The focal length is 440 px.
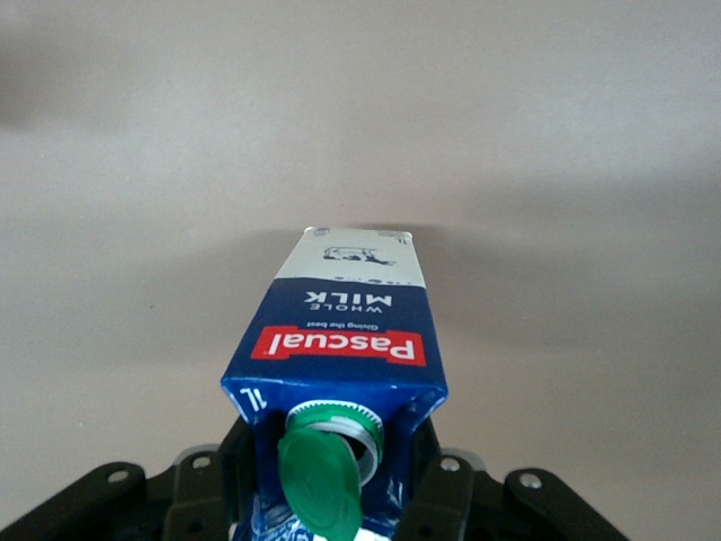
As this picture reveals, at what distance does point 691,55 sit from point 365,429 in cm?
42.0

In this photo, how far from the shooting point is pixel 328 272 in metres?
0.218

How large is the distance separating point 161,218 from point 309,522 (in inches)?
13.56

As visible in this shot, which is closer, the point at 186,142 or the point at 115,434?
the point at 186,142

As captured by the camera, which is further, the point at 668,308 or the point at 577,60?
the point at 668,308

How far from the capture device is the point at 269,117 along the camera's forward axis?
375mm

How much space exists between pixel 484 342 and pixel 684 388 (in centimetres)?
20.5

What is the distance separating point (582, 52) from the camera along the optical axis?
0.359 metres

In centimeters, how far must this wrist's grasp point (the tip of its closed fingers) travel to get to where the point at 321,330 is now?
4.3

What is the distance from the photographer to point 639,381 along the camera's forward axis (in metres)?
0.425

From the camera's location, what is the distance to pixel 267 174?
0.386 meters

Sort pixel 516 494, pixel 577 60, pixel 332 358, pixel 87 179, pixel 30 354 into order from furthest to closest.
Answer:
pixel 30 354, pixel 87 179, pixel 577 60, pixel 332 358, pixel 516 494

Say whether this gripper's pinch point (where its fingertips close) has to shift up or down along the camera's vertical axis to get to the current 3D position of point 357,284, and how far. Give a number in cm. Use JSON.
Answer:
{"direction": "up", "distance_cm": 5.8}

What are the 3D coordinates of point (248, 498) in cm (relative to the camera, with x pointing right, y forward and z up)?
(-3.5, 13.2, -6.8)

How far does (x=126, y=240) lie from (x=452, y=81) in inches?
12.77

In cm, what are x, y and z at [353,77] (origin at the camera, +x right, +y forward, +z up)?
(-0.9, 36.7, 16.7)

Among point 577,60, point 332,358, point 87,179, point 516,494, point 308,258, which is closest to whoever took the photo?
point 516,494

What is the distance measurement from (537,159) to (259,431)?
13.37 inches

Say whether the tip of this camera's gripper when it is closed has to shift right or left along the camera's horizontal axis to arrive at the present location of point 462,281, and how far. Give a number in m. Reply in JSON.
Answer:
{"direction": "right", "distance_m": 0.102}

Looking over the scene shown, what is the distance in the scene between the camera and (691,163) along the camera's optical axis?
1.237 ft

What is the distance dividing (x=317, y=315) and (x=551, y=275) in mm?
302

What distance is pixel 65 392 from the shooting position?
440 millimetres

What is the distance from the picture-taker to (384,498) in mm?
140

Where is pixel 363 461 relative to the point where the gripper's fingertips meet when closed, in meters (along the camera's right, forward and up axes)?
(0.010, -0.034, 0.006)

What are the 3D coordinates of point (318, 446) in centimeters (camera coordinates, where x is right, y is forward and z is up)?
(-1.3, 12.0, -4.7)

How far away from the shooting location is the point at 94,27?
14.22 inches
